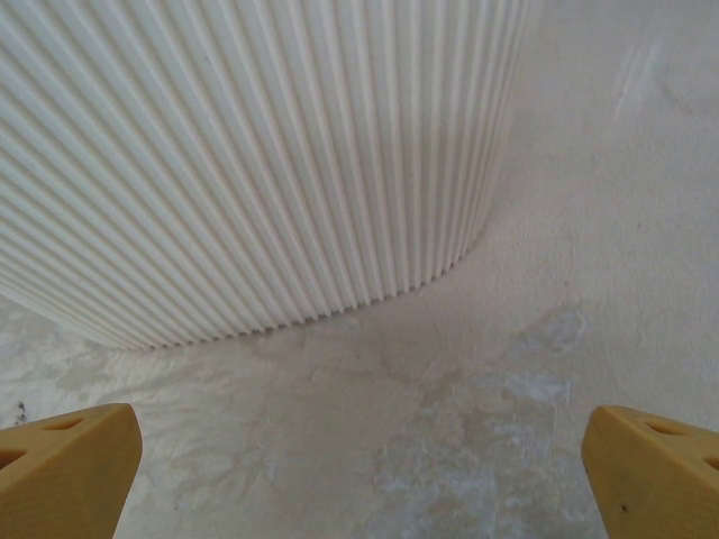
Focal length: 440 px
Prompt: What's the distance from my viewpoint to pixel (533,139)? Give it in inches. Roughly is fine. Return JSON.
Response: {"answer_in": 8}

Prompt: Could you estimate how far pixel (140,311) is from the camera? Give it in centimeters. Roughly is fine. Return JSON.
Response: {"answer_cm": 15}

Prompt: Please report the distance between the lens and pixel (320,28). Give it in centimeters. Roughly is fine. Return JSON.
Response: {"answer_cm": 8}

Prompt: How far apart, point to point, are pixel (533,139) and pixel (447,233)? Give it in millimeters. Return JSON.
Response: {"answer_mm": 88}

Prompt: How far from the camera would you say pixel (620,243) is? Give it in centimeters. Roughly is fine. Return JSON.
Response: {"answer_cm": 17}

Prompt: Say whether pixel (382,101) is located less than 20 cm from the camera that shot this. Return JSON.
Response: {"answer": true}

